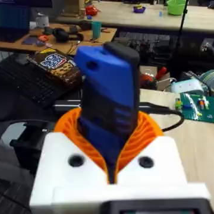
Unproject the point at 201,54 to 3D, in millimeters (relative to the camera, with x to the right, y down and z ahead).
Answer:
(1006, -561, 2312)

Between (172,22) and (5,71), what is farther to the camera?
(172,22)

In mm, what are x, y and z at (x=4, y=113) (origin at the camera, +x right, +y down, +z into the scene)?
(-669, 44, 1411)

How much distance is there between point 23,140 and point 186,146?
46.8 cm

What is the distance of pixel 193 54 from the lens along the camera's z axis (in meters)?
2.31

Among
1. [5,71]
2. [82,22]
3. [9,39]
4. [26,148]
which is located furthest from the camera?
[82,22]

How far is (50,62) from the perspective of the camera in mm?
950

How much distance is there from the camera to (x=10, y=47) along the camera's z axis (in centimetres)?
148.2

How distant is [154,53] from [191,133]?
7.645ft

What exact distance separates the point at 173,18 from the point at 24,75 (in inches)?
70.58

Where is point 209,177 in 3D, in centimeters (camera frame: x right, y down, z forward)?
(25.9, 18.0, 55.4)

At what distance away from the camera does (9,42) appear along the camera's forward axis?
5.092ft

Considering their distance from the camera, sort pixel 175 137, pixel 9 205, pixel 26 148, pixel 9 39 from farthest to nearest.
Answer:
pixel 9 39 > pixel 9 205 > pixel 175 137 > pixel 26 148

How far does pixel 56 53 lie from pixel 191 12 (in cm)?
199.8

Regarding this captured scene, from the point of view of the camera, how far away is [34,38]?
1.63 metres

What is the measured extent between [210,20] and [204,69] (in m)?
0.51

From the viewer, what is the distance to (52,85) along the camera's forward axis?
2.913 feet

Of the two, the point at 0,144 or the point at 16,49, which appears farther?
the point at 16,49

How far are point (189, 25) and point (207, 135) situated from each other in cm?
165.8

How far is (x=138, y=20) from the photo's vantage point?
2.14m

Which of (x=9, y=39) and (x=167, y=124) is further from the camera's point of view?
(x=9, y=39)

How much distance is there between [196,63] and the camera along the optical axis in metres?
2.14

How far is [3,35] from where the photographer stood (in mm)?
1661
